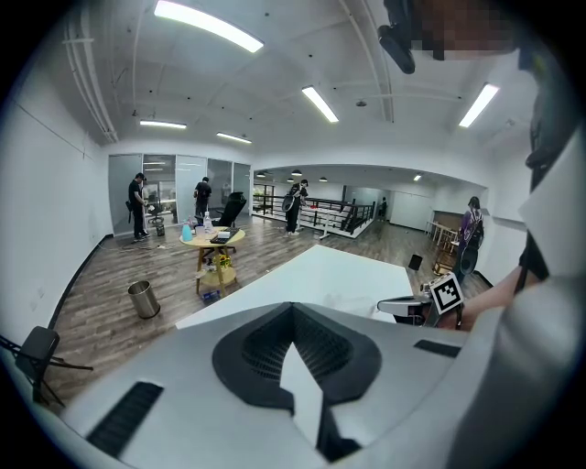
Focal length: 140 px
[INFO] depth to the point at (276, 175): 582.9 centimeters
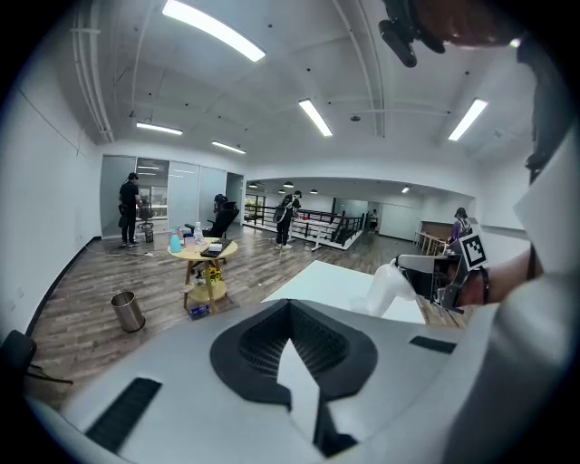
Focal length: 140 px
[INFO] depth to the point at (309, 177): 424.7 centimeters
